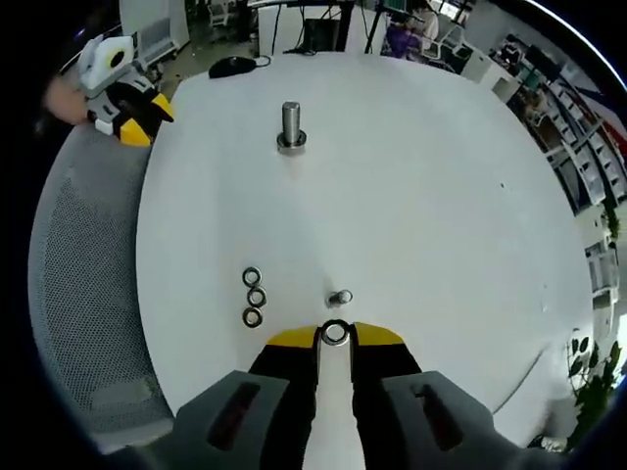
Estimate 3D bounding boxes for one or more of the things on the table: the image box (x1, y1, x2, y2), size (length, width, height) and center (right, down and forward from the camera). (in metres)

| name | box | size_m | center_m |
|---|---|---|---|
| large metal bolt | [277, 102, 307, 156] | [0.034, 0.022, 0.068] | [-0.028, -0.120, 0.217] |

